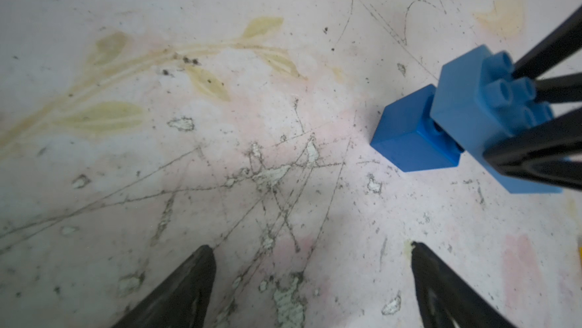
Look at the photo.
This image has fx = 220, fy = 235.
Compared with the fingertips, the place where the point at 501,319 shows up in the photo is lower.
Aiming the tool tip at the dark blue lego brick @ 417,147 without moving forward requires 6 cm to the right and 3 cm up.
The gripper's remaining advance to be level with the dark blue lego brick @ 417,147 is 4 cm.
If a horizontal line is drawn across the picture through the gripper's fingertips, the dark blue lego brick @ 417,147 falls above it.
